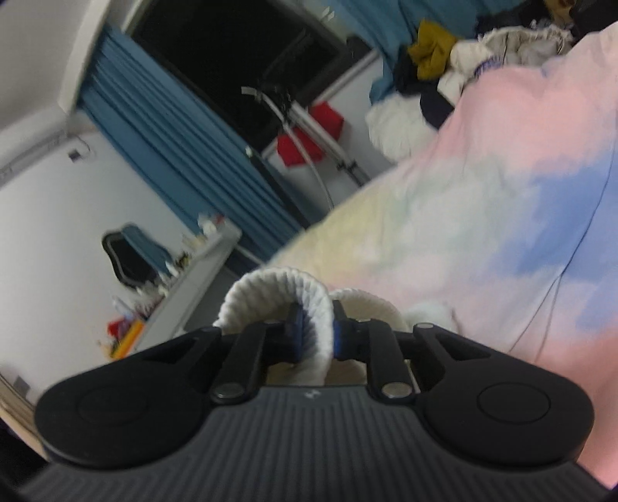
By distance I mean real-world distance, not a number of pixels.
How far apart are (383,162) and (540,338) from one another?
5.269 ft

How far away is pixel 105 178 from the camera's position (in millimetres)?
1853

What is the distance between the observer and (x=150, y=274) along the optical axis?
1841 millimetres

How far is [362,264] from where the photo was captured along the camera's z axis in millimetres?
462

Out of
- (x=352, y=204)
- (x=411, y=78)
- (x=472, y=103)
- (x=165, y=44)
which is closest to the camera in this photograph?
(x=472, y=103)

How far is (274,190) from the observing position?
1368mm

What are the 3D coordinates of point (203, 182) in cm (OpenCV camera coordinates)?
(-84.2, -45.3, 202.1)

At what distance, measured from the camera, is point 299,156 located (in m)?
1.547

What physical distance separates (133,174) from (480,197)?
2.572 metres

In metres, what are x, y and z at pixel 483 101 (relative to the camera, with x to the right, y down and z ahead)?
(0.279, -0.235, 0.378)

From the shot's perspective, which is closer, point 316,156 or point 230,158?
point 316,156

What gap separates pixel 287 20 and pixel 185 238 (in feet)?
5.734

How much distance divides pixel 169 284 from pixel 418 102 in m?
1.796

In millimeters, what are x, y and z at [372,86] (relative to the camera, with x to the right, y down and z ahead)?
(290, -797, 1300)

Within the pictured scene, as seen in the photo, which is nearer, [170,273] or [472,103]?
[472,103]

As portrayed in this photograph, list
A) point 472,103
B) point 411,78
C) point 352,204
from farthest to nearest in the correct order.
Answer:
point 411,78 → point 352,204 → point 472,103

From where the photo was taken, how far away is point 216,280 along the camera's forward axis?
7.355 feet

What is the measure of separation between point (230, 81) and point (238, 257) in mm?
1406

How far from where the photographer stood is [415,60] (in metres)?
1.025

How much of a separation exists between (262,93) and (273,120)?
0.562 meters

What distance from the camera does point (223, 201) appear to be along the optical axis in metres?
2.082

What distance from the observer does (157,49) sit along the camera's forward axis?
1.565 metres

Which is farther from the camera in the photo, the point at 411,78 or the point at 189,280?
the point at 189,280
